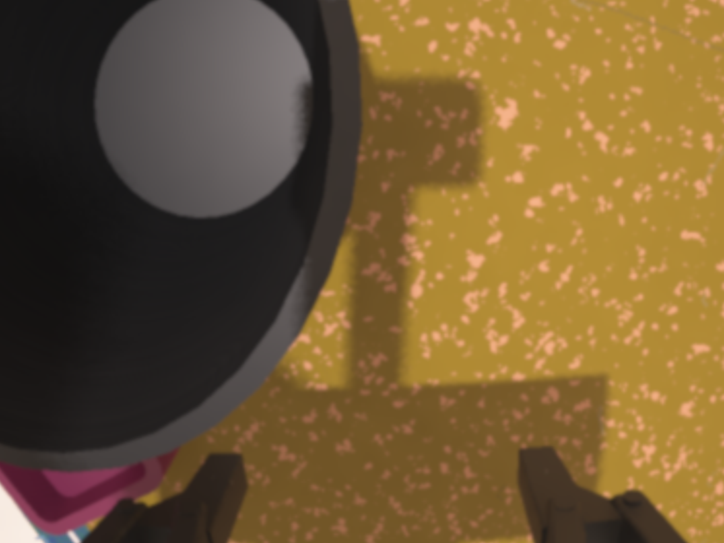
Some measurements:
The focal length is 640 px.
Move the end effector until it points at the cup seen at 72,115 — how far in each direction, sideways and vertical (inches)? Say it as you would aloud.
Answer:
left by three inches; up by three inches
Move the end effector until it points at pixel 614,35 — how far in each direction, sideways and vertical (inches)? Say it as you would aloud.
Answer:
right by two inches; up by four inches
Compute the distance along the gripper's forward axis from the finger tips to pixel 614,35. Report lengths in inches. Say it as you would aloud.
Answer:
one inch
